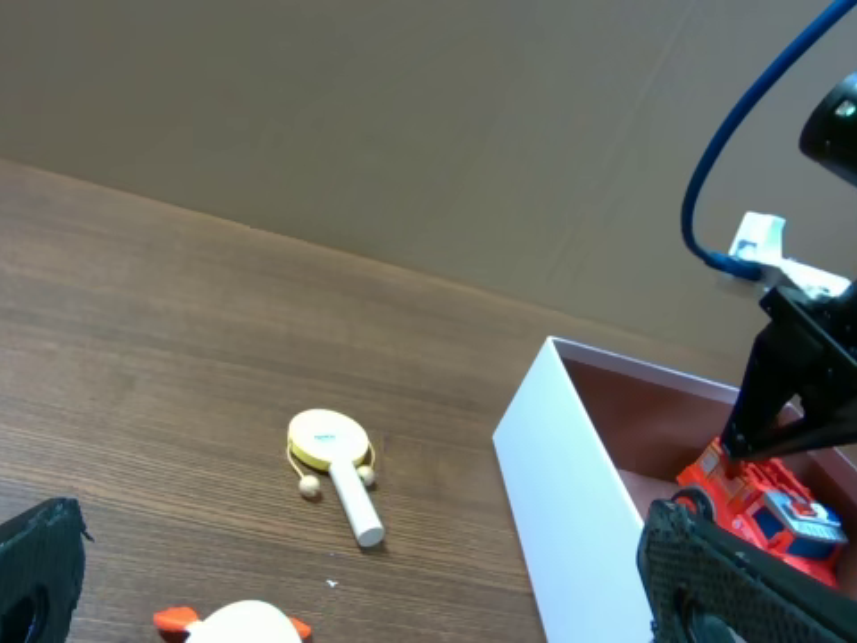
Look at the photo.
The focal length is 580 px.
If the gripper were to line up with the box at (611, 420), would it shift left or right? Tell me briefly.
Answer: Right, as far as I can tell.
Looking down the gripper's axis, how far ahead of the tips is the box (cm)? Tell me briefly.
Answer: Around 25.8 cm to go.
